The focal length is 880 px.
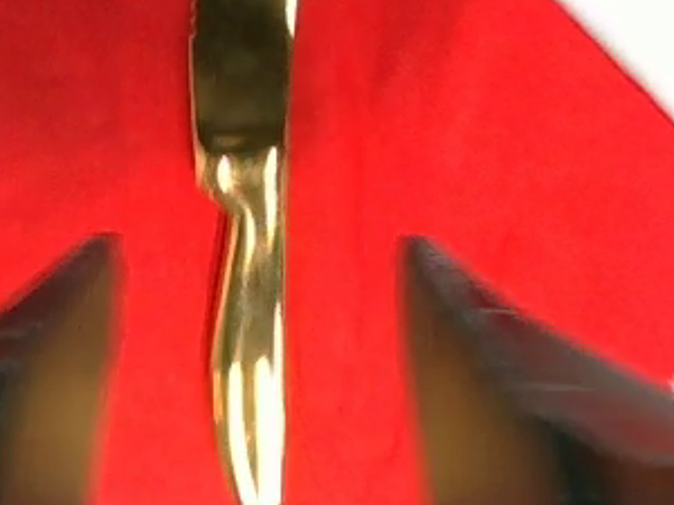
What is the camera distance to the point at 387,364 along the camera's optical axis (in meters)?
0.23

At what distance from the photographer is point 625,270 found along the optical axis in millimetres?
226

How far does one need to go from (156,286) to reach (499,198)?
0.264ft

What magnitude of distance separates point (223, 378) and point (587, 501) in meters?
0.15

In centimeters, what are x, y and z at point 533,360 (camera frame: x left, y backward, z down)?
(-2.0, -9.6, 1.1)

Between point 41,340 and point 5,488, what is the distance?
0.70 inches

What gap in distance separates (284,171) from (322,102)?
17mm

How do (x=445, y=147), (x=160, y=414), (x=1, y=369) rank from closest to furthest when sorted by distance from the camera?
1. (x=1, y=369)
2. (x=445, y=147)
3. (x=160, y=414)

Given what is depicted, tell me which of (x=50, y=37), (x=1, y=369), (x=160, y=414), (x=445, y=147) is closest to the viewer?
(x=1, y=369)

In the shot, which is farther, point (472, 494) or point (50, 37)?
point (50, 37)

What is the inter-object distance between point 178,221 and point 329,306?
44 mm

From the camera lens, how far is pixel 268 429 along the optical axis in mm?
224

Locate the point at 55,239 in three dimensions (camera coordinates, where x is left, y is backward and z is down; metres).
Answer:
(0.060, -0.184, -0.003)

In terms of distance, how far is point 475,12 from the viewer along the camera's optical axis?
17.6 cm

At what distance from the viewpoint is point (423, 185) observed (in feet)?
0.65

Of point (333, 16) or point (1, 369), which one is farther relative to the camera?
point (333, 16)

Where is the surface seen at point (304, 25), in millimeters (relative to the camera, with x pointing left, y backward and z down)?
(6, -169, -45)

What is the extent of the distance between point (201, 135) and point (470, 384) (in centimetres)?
9.2

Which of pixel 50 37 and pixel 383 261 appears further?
pixel 383 261

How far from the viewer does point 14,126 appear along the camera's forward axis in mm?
168

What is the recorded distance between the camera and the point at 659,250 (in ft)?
0.74

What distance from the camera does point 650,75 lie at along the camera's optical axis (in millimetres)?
197

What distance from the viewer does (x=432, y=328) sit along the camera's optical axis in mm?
125
